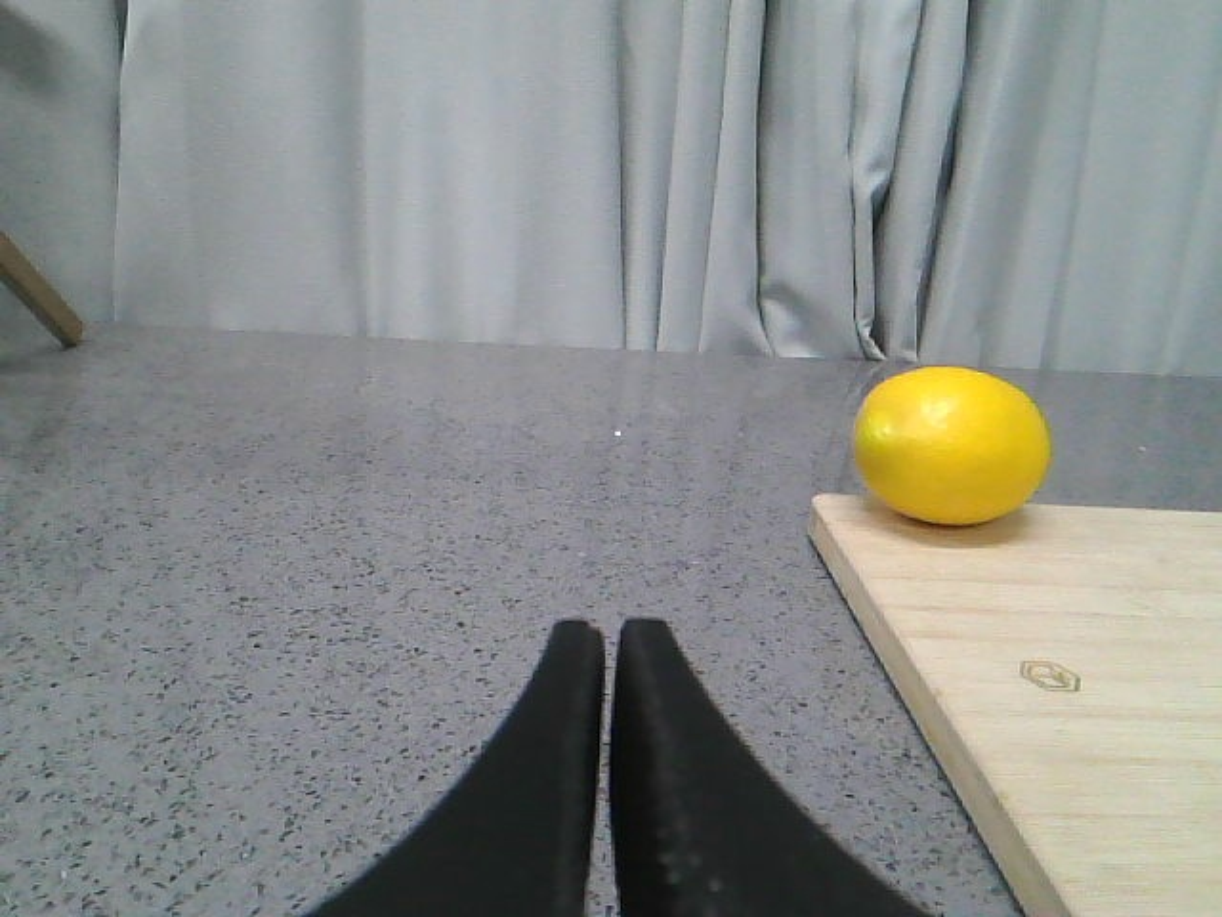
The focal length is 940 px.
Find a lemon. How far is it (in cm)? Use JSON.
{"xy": [953, 446], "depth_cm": 35.6}
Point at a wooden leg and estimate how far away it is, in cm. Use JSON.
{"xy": [39, 291], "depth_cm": 59.0}
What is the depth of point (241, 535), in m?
0.388
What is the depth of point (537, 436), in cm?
52.8
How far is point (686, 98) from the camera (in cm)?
67.0
